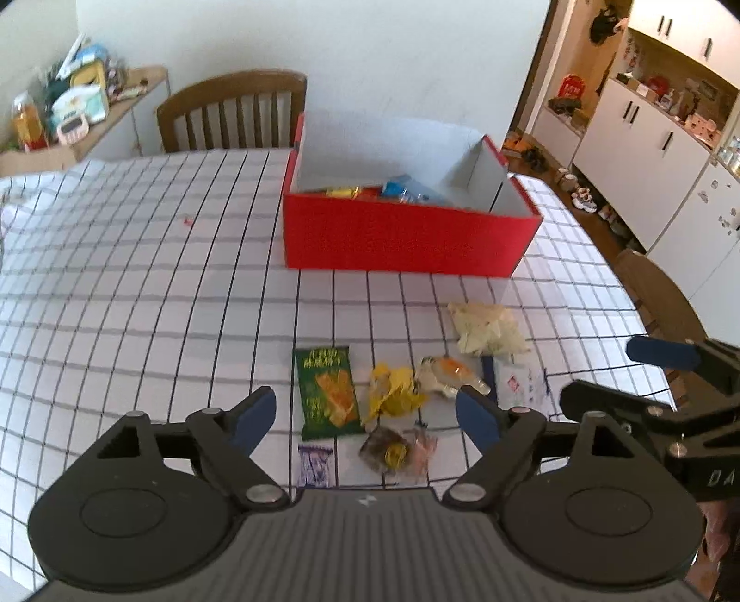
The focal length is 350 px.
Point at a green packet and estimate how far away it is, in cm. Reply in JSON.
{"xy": [327, 393], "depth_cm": 28.9}
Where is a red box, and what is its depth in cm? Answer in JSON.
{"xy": [402, 238], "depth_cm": 35.0}
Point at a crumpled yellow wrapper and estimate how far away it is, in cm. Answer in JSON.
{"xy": [393, 389], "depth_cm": 27.1}
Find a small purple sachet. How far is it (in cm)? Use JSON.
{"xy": [316, 465], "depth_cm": 26.2}
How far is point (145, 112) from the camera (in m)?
0.73
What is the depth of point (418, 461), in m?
0.26
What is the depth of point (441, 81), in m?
1.01
